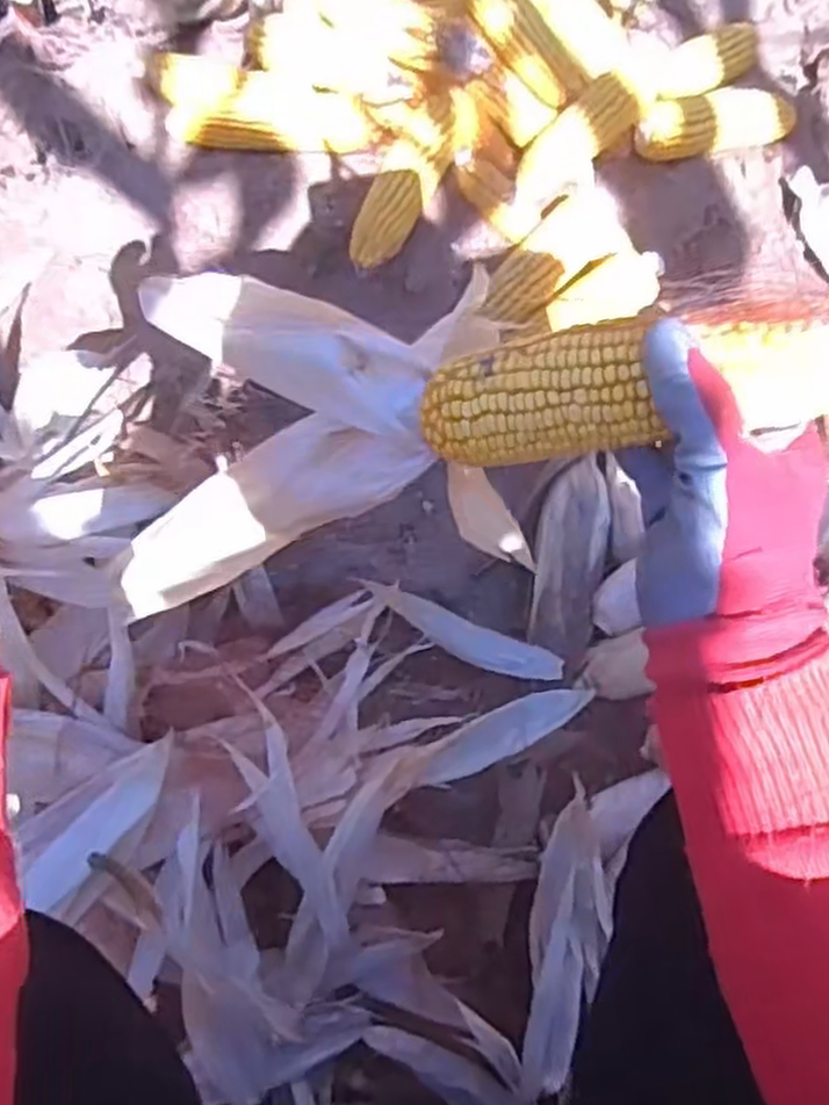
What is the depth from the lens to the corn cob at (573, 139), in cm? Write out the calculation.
Edge pixels: (515, 202), (636, 81)
Real size parallel to the image plane ≈ 15.7 cm
Apparent size = √((636 − 515)² + (202 − 81)²) = 171 px
Focal length ≈ 890 px
Depth = focal length × real size / apparent size = 890 × 15.7 / 171 = 81.7 cm
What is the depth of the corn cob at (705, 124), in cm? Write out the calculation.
Edge pixels: (633, 137), (795, 108)
Real size parallel to the image plane ≈ 15.5 cm
Apparent size = √((795 − 633)² + (137 − 108)²) = 165 px
Depth = focal length × real size / apparent size = 890 × 15.5 / 165 = 83.6 cm
